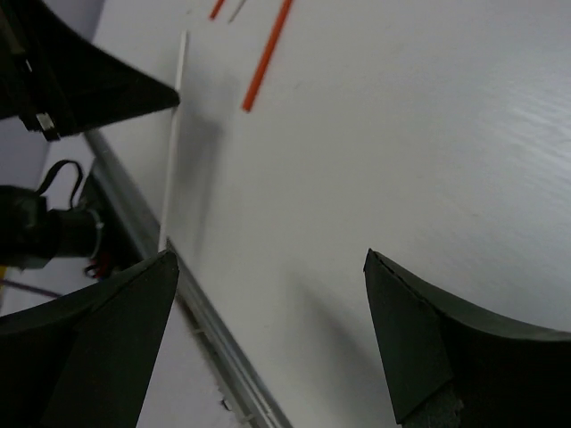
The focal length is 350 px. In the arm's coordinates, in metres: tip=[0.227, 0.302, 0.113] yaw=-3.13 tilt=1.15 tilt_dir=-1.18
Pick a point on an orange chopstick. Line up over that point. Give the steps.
Orange chopstick: at (274, 36)
Going straight down, the gripper lands at: (372, 261)
Offset right in the picture: about -0.080 m
Offset up in the picture: about 0.187 m
Picture right, in the arm's axes = (cos(yaw), sin(yaw)) = (cos(-3.13), sin(-3.13)) = (-1.000, -0.012)
Picture up, in the arm's axes = (-sin(yaw), cos(yaw)) = (0.012, -1.000)
Move = offset right * picture right + offset up * picture up = -0.080 * (-1.000, -0.012) + 0.187 * (0.012, -1.000) = (0.082, -0.186) m
New position = tip + move = (0.227, 0.302) + (0.082, -0.186) = (0.309, 0.116) m
Distance to move = sqrt(0.082^2 + (-0.186)^2) = 0.203 m
Lined up to begin with (within 0.02 m)? 0.203 >= 0.02, so no
